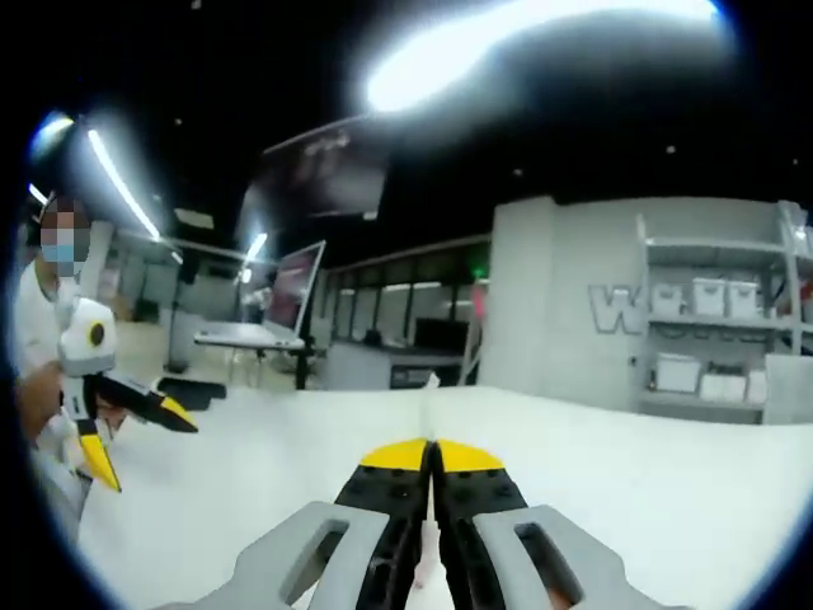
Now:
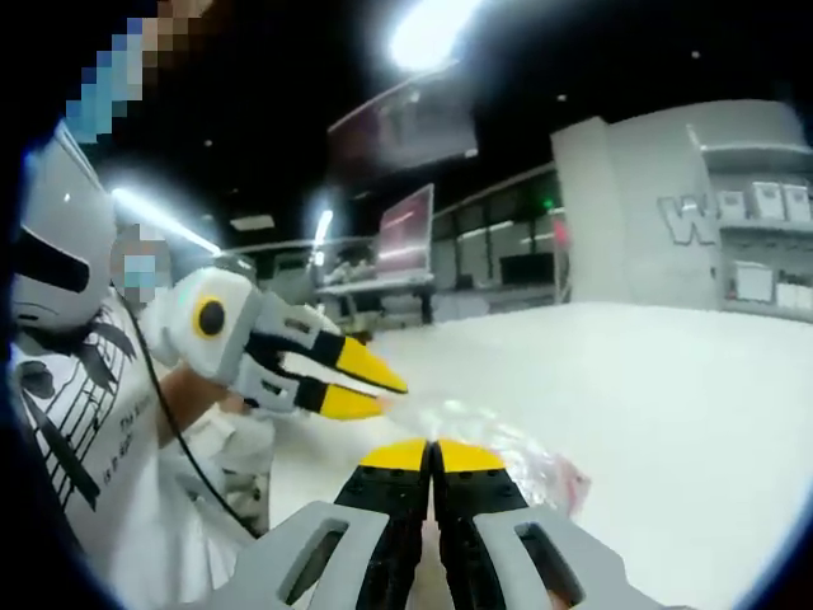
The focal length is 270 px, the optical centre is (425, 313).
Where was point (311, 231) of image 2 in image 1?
[245, 246]
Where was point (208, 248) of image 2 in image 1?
[150, 230]
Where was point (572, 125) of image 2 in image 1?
[520, 200]
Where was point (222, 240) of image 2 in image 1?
[164, 226]
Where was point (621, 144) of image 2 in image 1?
[566, 227]
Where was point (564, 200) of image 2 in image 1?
[492, 272]
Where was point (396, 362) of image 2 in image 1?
[225, 436]
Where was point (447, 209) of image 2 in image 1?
[376, 259]
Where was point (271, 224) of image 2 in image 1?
[210, 225]
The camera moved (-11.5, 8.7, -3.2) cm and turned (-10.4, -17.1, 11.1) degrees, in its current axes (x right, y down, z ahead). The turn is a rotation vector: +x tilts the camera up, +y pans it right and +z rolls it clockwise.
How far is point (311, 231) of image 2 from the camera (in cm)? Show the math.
Same point in image 1: (245, 246)
Lens distortion: too large to triangulate
Depth ≈ 443.1 cm
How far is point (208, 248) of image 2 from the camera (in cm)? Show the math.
Same point in image 1: (150, 230)
Lens distortion: too large to triangulate
Depth ≈ 367.1 cm
